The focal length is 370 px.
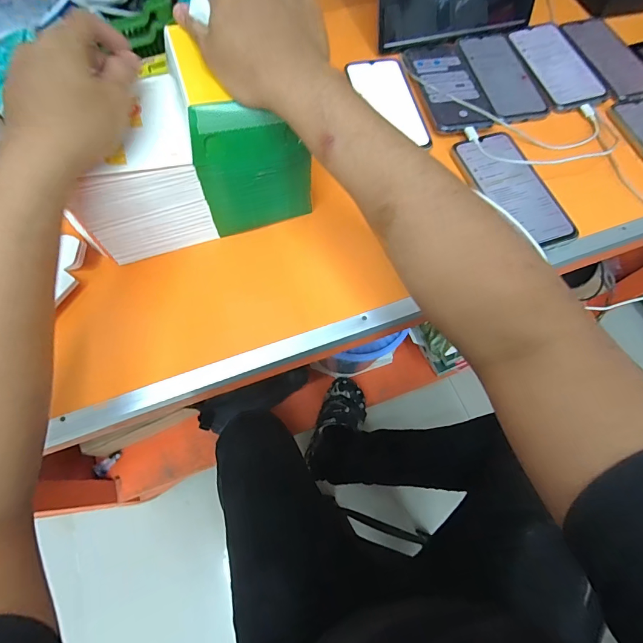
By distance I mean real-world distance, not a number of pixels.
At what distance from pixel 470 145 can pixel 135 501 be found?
3.525ft

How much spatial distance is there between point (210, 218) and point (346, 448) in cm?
63.4

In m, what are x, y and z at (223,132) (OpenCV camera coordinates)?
(-0.078, -0.149, 0.295)

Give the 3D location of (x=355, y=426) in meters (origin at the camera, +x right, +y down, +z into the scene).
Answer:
(0.083, 0.259, 0.923)

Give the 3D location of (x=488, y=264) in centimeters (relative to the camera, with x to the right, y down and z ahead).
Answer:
(10.3, -3.5, 23.0)

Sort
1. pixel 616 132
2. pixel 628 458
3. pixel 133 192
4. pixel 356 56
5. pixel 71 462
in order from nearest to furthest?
pixel 628 458, pixel 133 192, pixel 616 132, pixel 356 56, pixel 71 462

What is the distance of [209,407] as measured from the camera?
89.8 cm

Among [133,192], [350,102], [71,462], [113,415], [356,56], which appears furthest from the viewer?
[71,462]

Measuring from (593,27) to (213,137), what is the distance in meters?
0.627

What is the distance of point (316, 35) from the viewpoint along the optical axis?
276 mm

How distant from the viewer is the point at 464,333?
0.867 feet

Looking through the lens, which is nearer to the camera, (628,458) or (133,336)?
(628,458)

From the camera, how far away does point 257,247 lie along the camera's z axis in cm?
45.3

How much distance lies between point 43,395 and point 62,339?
0.382 feet

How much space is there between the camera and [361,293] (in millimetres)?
424

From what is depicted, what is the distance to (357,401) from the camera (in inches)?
38.22

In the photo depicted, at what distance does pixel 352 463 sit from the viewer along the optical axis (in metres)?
0.833

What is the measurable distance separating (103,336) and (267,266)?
0.630 ft

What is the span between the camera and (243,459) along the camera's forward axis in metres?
0.594

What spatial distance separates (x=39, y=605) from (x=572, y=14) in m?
0.935

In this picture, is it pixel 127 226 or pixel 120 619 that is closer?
pixel 127 226

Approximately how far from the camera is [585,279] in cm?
95.3
